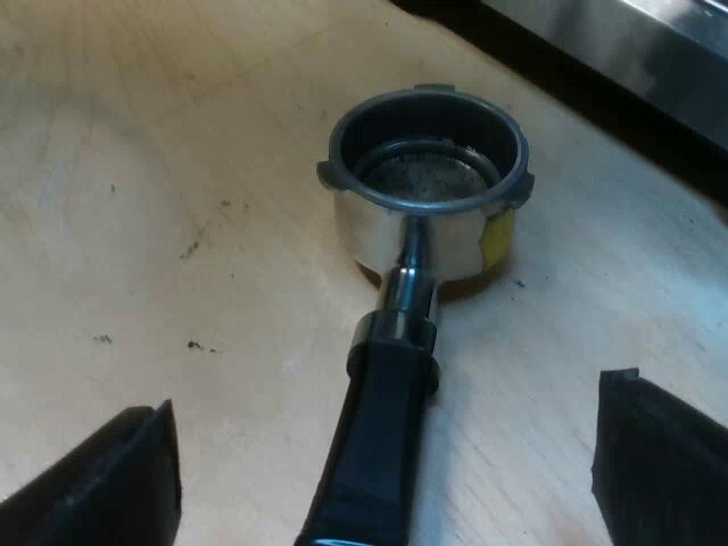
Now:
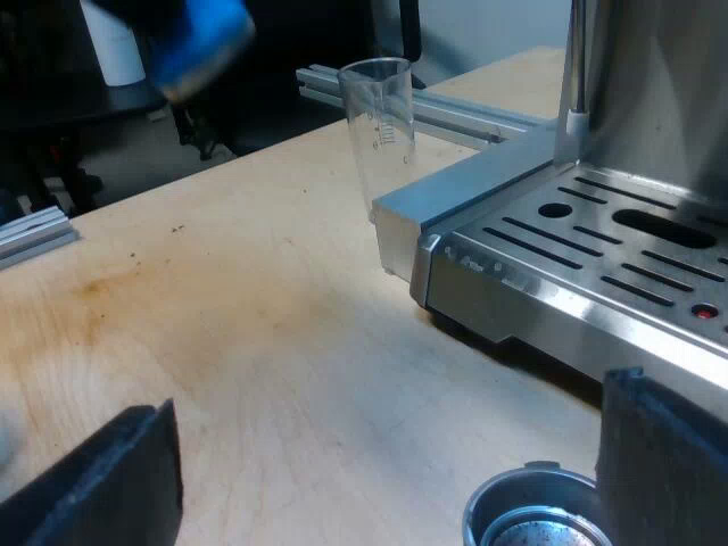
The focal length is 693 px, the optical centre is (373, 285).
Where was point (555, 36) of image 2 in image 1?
out of view
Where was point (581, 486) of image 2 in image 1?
[475, 112]
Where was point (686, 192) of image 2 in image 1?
out of view
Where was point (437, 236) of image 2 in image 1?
out of view
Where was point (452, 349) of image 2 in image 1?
out of view
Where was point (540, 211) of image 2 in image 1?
out of view
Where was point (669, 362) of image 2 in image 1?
out of view
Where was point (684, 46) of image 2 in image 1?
out of view
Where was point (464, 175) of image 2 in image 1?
out of view
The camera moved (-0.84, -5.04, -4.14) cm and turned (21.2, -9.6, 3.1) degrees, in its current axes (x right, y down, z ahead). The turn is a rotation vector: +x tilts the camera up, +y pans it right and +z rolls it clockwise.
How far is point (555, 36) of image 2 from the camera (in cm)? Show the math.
In image 1: out of view, so can't triangulate
Depth by eye ≈ 125.1 cm
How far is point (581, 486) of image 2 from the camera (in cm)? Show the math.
In image 1: (475, 112)
Lens distortion: small
Corrected for the turn = (475, 112) rotated by (-21.2, 9.6, -3.1) degrees = (592, 363)
Shift in y = 363 − 486 = -123 px
Pixels from centre = 363 − 285 = 78 px
Depth = (focal length × move down − pixels from centre × move ahead) / shift = (693 × (-5.04) − 78 × (-4.14)) / (-123) = (-3492.72 − (-322.92)) / (-123) = -3169.8 / (-123) = 25.8 cm
